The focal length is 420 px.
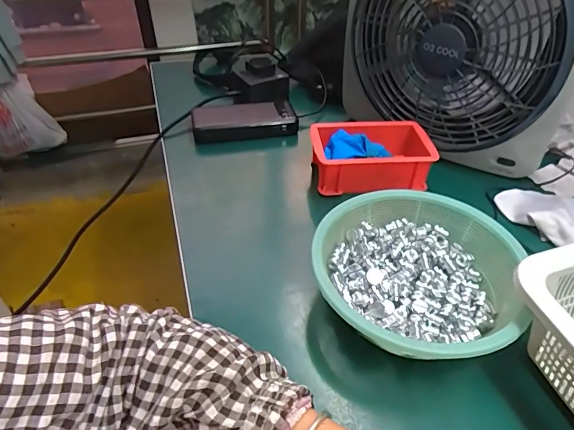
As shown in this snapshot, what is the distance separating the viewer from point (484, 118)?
1.784ft

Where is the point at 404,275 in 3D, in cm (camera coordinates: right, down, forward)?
(11.4, 5.8, 39.8)

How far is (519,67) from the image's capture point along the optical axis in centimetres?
48.2

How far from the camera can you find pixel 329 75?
2.704 ft

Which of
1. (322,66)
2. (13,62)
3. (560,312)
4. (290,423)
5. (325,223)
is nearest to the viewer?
(290,423)

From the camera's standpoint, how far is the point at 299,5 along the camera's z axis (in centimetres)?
173.0

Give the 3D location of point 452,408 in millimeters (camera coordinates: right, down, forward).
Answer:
(142, 167, 352)

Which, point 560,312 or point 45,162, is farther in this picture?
point 45,162

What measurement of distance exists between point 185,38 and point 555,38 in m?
1.679

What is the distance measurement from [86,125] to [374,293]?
1808mm

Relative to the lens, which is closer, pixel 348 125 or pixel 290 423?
pixel 290 423

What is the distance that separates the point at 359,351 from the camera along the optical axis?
1.230 feet

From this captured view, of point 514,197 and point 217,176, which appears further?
point 217,176

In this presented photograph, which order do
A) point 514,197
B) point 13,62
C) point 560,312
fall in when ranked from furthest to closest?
point 13,62
point 514,197
point 560,312

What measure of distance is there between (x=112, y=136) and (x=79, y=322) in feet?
5.932

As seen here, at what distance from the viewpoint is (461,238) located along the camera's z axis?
1.390 feet

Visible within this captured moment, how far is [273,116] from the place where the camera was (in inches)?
25.11

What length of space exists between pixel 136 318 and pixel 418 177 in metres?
0.373

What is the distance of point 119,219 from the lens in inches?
75.26

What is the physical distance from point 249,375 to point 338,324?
138 millimetres

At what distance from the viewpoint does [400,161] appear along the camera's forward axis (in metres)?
0.502

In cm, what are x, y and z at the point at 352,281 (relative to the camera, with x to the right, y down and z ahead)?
(6.2, 6.3, 38.8)

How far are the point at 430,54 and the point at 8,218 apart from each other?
6.625ft
